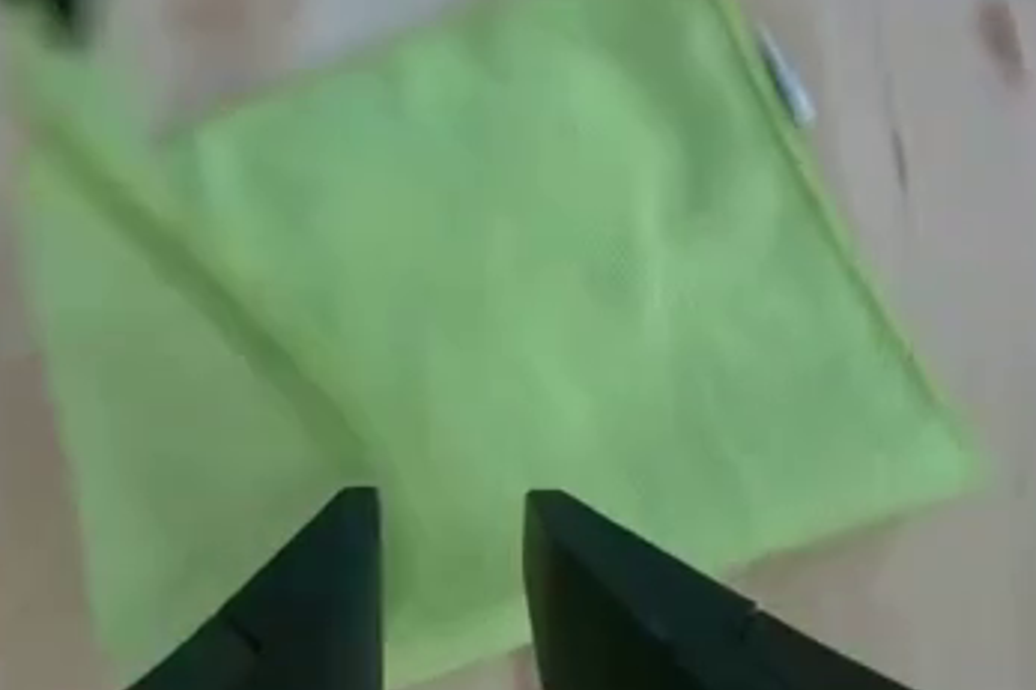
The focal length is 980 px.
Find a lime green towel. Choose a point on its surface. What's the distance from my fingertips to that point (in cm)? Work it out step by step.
Where the fingertips would meet: at (478, 529), depth ~ 10.9 cm
Lime green towel: at (470, 282), depth ~ 24.0 cm
Ahead = object depth - fingertip depth = 24.0 - 10.9 = 13.1 cm
Right of the fingertips ~ 1.1 cm
Down from the fingertips ~ -3.8 cm
Total distance = sqrt(ahead**2 + right**2 + down**2) = sqrt(13.1**2 + 1.1**2 + (-3.8)**2) = 13.7 cm
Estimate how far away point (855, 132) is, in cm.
23.1
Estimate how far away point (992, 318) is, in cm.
21.4
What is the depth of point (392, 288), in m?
0.243
